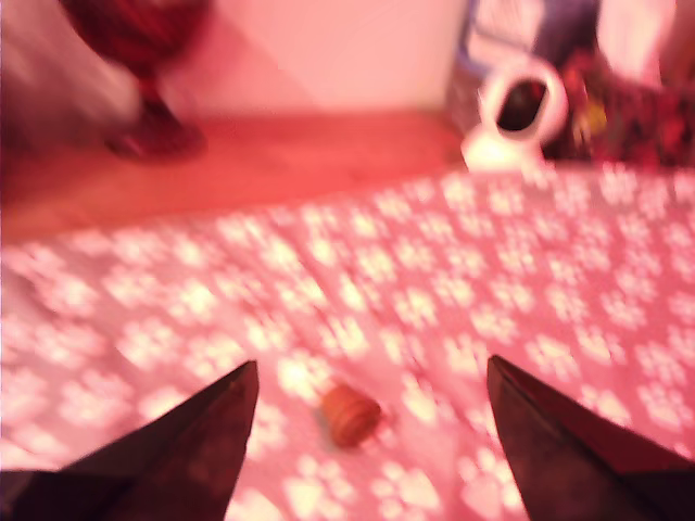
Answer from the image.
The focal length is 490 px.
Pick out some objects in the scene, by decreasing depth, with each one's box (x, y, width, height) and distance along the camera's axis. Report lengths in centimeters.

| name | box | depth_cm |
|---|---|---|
| white webcam | [462, 56, 106, 117] | 48.7 |
| red glass goblet | [59, 0, 153, 160] | 41.1 |
| pink floral cloth | [1, 167, 694, 354] | 40.2 |

